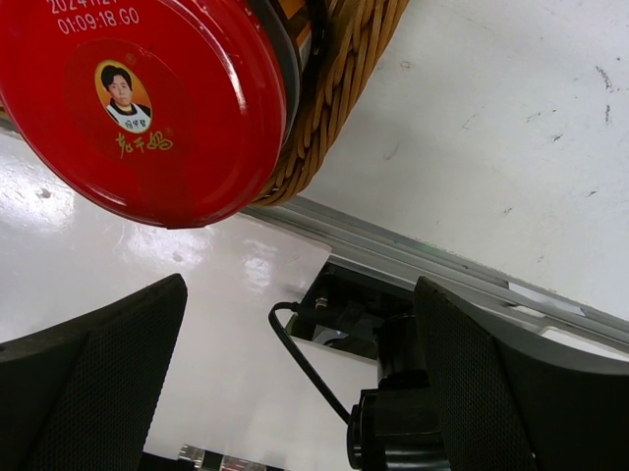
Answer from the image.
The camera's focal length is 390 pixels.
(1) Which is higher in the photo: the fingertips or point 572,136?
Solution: point 572,136
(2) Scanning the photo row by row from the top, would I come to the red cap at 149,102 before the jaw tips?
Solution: yes
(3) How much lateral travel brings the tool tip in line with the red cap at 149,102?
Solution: 2.9 cm to the left
